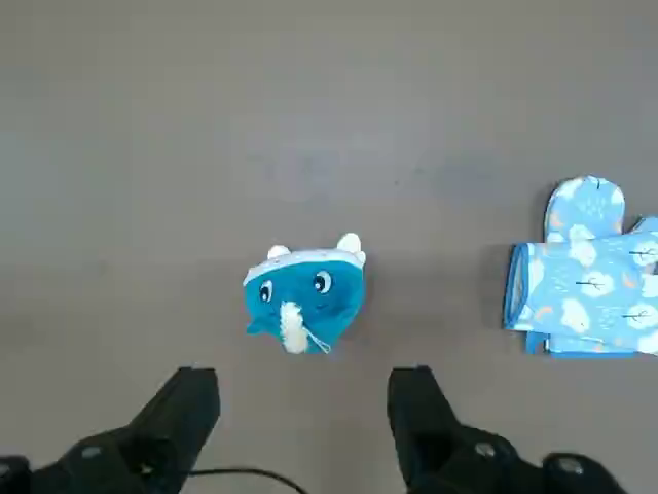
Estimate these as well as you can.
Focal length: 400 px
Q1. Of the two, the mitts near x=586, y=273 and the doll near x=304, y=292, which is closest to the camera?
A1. the doll

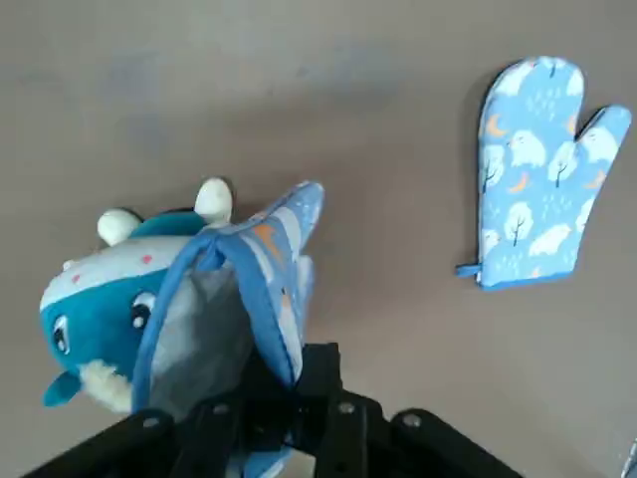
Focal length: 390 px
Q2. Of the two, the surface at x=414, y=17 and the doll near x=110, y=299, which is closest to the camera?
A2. the doll near x=110, y=299

